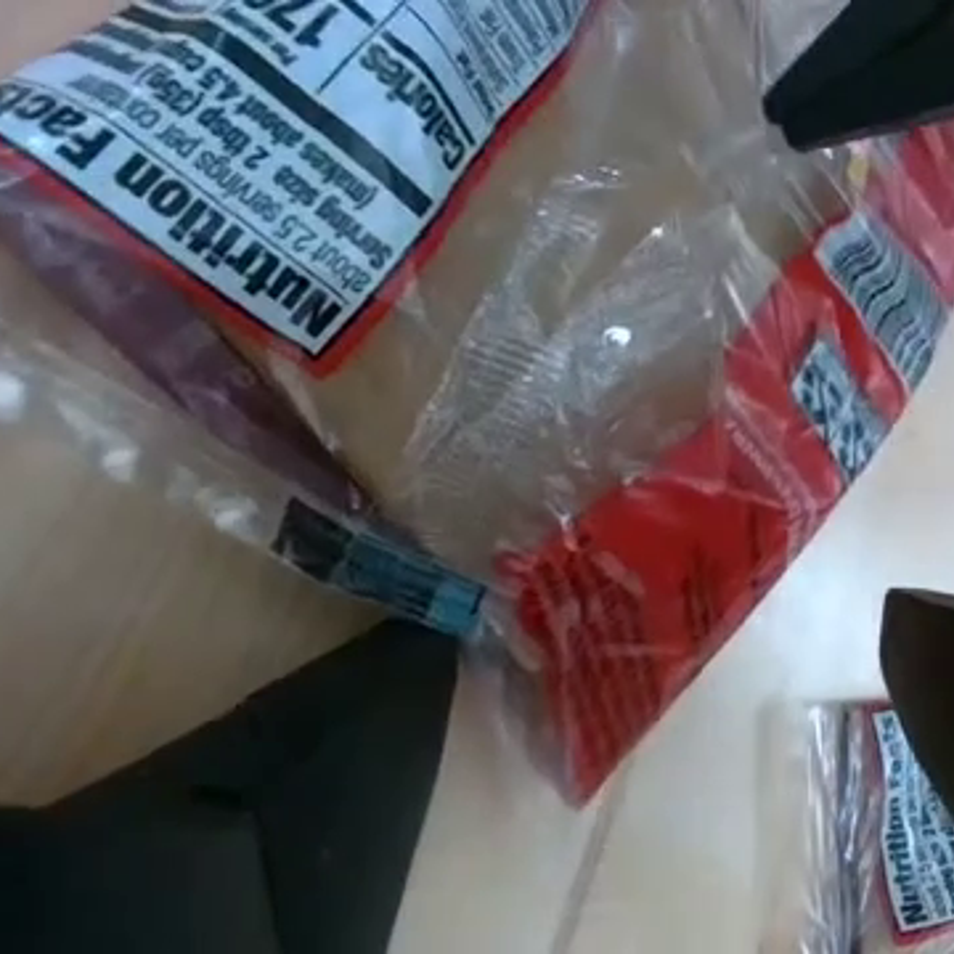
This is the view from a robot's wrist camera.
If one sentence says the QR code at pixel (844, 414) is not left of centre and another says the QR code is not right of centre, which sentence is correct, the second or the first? the first
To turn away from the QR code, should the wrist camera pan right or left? left
